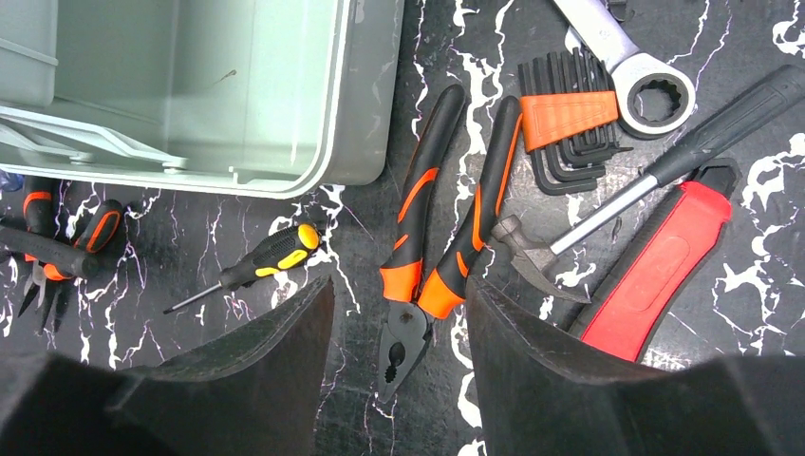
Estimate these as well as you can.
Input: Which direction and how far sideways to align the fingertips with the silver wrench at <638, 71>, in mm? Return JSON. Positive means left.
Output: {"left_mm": -128}
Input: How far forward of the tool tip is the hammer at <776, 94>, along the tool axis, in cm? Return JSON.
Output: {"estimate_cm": 9.4}
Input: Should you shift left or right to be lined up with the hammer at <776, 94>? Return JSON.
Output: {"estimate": "right"}
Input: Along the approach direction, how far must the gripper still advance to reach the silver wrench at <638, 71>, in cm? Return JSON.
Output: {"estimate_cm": 12.1}
